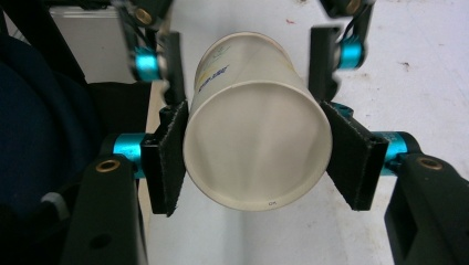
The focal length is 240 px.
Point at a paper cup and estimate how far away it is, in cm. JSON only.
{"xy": [258, 140], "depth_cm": 8.3}
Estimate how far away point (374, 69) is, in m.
0.252
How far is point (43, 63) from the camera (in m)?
0.317
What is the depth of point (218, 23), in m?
0.290
